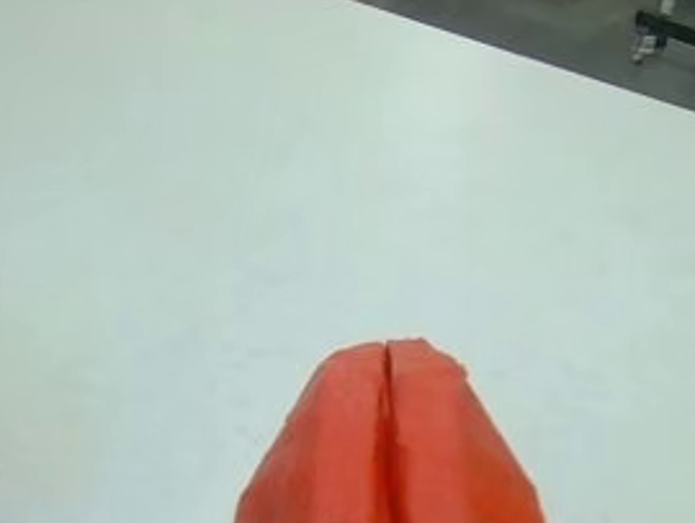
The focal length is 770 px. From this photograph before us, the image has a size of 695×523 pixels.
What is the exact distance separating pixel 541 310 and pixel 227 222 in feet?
0.525

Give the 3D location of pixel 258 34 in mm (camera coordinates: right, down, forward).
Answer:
(-63, -159, 607)

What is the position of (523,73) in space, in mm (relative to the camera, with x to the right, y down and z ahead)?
(129, -133, 595)

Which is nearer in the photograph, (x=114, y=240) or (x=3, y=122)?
(x=114, y=240)

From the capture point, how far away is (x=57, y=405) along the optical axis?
28.4cm

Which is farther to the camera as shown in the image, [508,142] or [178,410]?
[508,142]

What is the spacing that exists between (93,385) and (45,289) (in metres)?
0.065

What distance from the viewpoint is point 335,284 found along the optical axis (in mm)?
362

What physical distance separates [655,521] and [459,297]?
140 millimetres

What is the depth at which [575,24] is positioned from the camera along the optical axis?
2814 mm

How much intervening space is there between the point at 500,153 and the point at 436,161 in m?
0.045

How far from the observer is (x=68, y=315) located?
0.327m

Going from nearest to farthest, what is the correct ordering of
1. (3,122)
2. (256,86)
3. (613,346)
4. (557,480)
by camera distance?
1. (557,480)
2. (613,346)
3. (3,122)
4. (256,86)

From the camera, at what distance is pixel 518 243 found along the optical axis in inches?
15.95

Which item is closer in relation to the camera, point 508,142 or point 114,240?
point 114,240

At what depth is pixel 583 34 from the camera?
2747 mm

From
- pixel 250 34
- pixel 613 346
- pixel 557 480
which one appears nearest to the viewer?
pixel 557 480

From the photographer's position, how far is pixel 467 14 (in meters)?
2.779

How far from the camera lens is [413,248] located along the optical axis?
0.394 meters

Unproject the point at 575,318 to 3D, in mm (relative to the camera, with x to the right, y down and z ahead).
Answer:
(106, 26, 356)

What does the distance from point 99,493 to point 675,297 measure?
0.282 m

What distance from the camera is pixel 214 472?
0.863 ft

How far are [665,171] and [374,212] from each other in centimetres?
19.7
